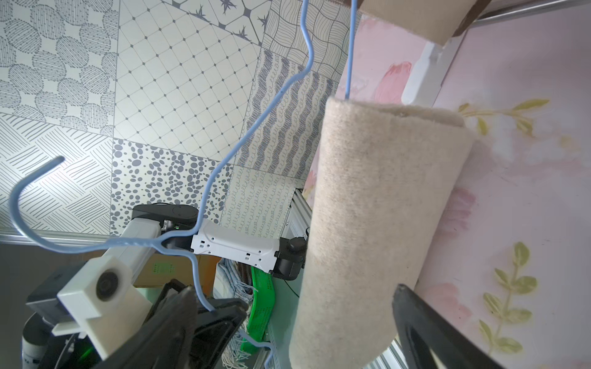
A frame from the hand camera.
**How much reach is still needed along the approach axis to get level with the scarf @ (377,208) in centimetres? Tell me briefly.**
Approx. 8.6 cm.

**Is the scarf @ (377,208) located on the left relative to the gripper in this image?**
no

